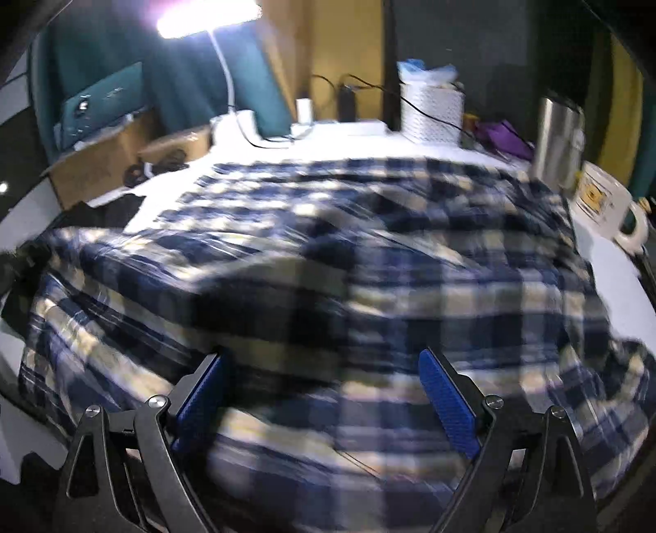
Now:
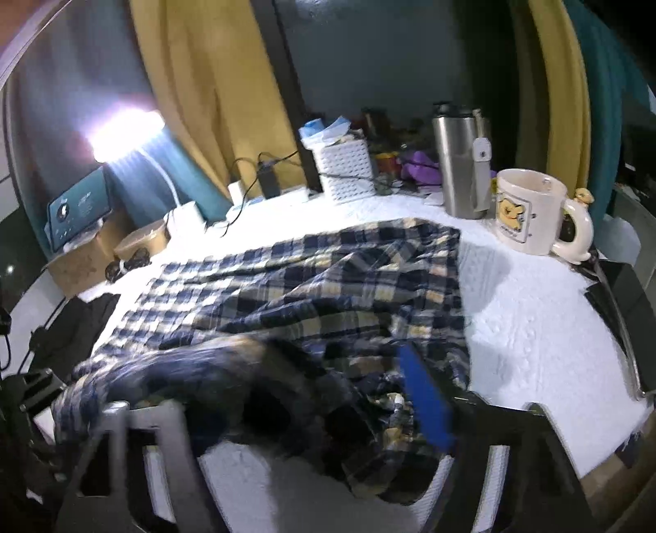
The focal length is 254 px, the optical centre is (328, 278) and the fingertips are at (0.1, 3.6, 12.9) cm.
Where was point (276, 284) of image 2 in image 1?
[417, 192]
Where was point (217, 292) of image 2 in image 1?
[321, 191]
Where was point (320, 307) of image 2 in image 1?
[509, 220]
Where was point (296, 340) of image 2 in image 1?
[479, 251]
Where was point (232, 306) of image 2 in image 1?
[369, 203]
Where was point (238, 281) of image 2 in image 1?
[348, 185]
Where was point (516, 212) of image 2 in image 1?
[599, 197]
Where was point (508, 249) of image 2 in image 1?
[585, 224]
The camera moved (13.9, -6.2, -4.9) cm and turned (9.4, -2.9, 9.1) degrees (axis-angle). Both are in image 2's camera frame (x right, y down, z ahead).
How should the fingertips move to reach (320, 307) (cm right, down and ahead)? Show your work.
In image 1: (509, 220)
Lens distortion: too large to triangulate
Depth ≈ 20.2 cm
Right of the camera = (x - centre x) × depth / focal length = (320 - 328) × 20.2 / 254 = -0.6 cm
Down from the camera = (y - centre y) × depth / focal length = (307 - 278) × 20.2 / 254 = 2.3 cm
Offset = (right, down, depth) - fingertips = (-0.6, 2.3, 20.2) - (0.1, 3.6, 12.9) = (-0.7, -1.3, 7.3) cm
Between the fingers? no
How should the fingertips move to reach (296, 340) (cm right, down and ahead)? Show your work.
In image 1: (479, 251)
Lens distortion: too large to triangulate
Depth ≈ 20.0 cm
Right of the camera = (x - centre x) × depth / focal length = (296 - 328) × 20.0 / 254 = -2.5 cm
Down from the camera = (y - centre y) × depth / focal length = (340 - 278) × 20.0 / 254 = 4.9 cm
Offset = (right, down, depth) - fingertips = (-2.5, 4.9, 20.0) - (0.1, 3.6, 12.9) = (-2.6, 1.3, 7.1) cm
Between the fingers? no
